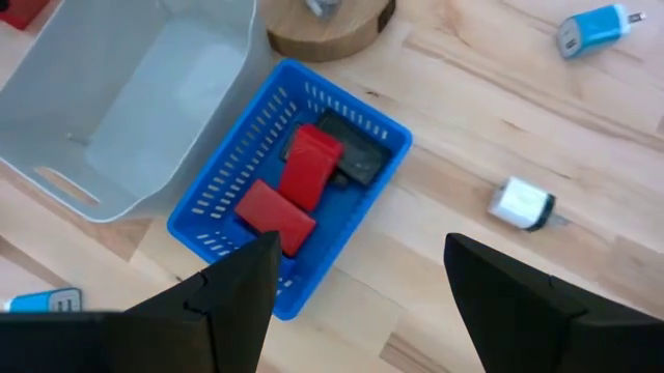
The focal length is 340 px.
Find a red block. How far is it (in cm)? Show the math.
Position in the image: (266, 210)
Endpoints: (245, 194), (303, 239)
Apparent size = sqrt((303 - 245)^2 + (239 - 194)^2) = 73 px
Actual size: about 6.0 cm
Depth = focal length * actual size / apparent size = 340 * 6.0 / 73 = 27.9 cm
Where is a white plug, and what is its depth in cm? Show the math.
Position in the image: (522, 205)
Endpoints: (513, 225), (533, 185)
Apparent size = sqrt((533 - 513)^2 + (225 - 185)^2) = 45 px
Actual size: about 3.2 cm
Depth = focal length * actual size / apparent size = 340 * 3.2 / 45 = 24.2 cm
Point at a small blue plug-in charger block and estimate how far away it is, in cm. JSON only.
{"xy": [593, 29], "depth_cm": 25.4}
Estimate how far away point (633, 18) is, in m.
0.26
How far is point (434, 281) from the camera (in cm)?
26.7
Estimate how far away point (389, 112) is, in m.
0.29
